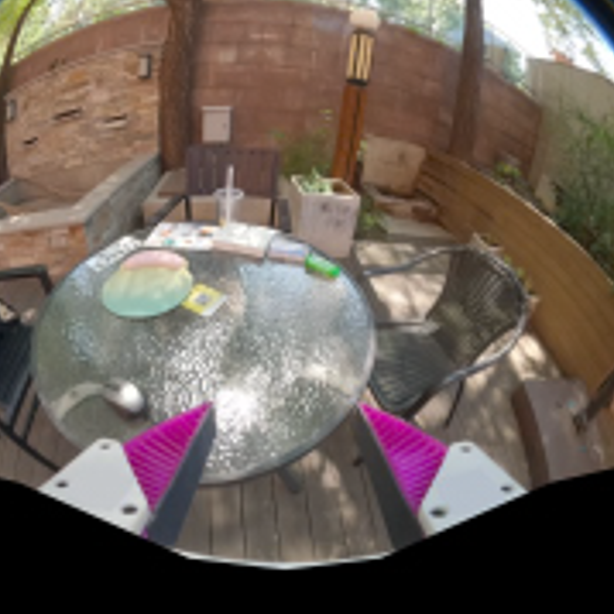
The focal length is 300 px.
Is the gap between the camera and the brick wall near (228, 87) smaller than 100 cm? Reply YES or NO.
NO.
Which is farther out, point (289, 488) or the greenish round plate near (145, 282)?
point (289, 488)
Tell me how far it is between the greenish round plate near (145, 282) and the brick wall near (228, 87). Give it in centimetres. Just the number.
327.8
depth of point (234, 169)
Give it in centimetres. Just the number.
140.2
